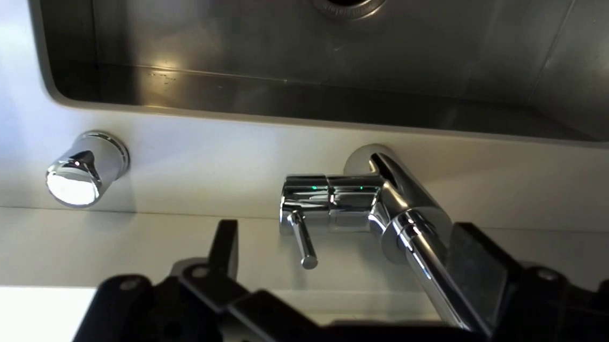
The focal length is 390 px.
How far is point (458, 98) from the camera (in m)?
0.523
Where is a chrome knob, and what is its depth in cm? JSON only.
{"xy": [87, 171], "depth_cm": 28.7}
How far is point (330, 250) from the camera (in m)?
0.358
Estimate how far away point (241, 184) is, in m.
0.367
